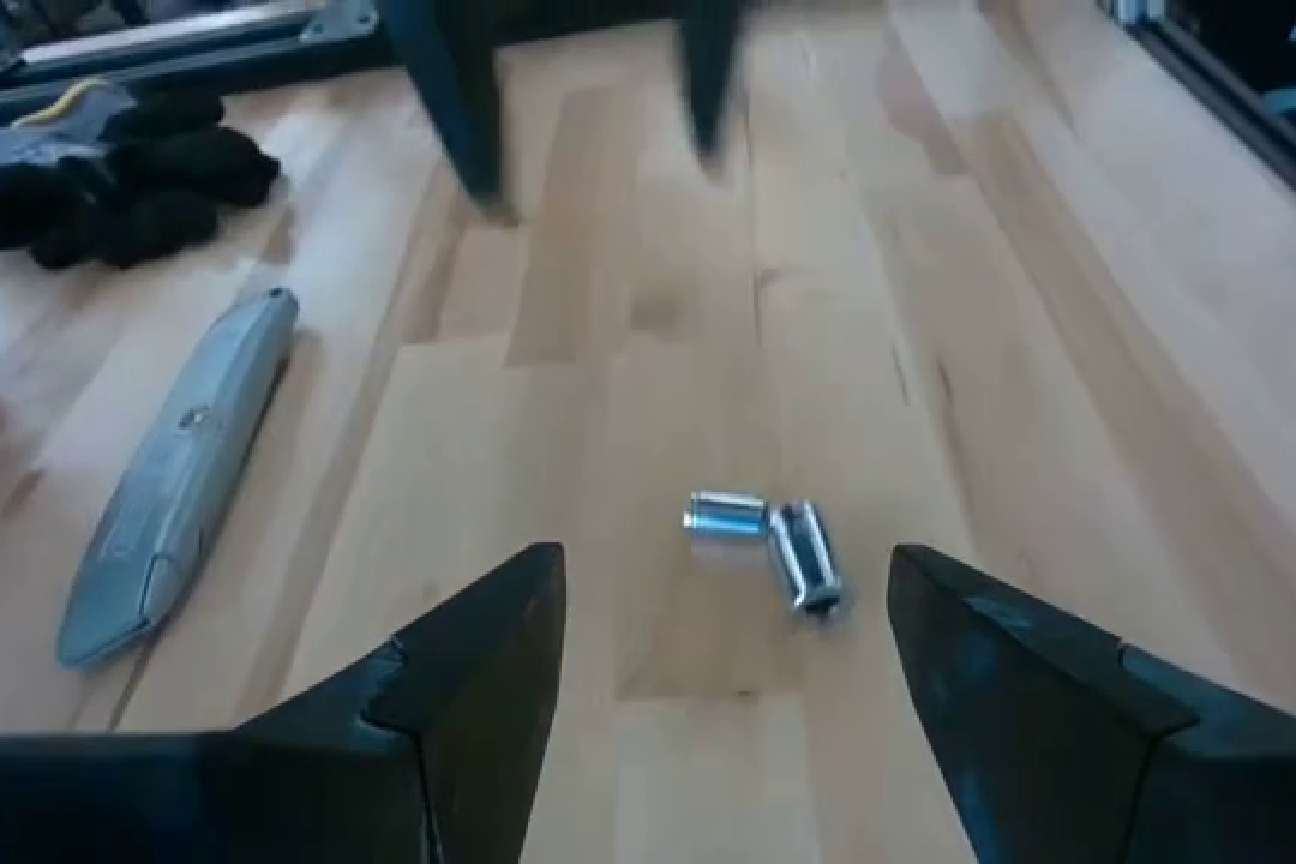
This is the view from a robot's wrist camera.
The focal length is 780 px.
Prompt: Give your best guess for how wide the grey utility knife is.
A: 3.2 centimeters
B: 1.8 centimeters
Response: A

